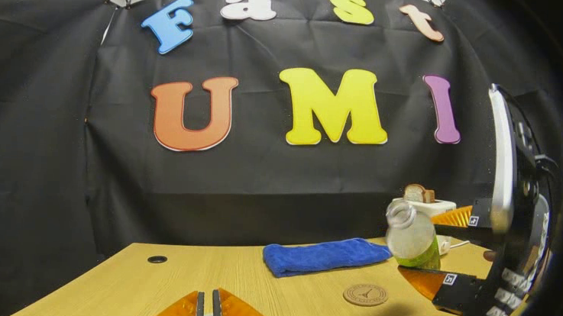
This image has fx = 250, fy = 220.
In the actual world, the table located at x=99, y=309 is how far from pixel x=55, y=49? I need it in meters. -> 1.033
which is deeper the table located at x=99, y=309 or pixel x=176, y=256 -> pixel x=176, y=256
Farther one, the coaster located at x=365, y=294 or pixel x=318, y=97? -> pixel x=318, y=97
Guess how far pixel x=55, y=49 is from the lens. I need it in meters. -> 0.555
